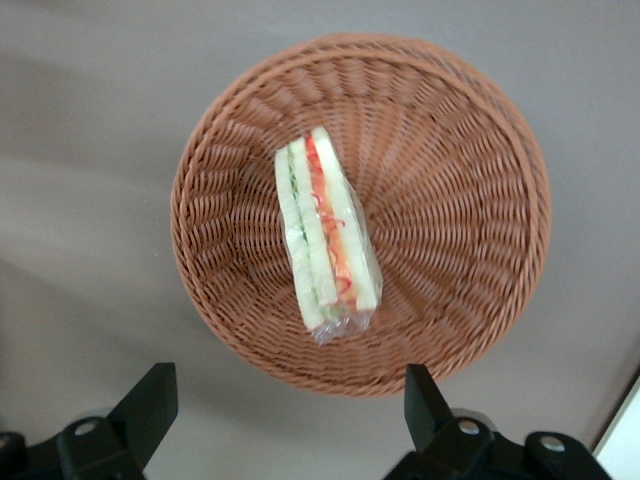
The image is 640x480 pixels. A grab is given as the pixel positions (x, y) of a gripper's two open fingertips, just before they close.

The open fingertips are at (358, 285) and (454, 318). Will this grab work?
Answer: No

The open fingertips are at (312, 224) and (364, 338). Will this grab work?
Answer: No

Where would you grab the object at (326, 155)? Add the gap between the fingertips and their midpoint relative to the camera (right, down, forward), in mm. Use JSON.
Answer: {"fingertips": [[278, 288], [379, 226]], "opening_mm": 82, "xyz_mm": [3, 9, 261]}

